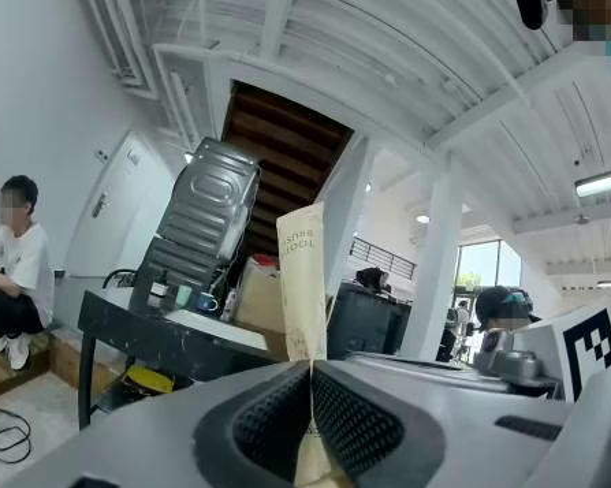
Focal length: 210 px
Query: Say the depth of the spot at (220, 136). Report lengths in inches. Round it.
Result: The spot at (220, 136) sits about 91in away.
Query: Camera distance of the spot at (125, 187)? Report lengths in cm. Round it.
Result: 234cm from the camera.
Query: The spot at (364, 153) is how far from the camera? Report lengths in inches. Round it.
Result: That's 70in.
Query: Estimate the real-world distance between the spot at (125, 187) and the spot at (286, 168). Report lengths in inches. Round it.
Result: About 91in.
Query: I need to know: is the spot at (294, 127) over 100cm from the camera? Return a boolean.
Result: True
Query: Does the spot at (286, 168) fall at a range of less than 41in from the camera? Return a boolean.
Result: False
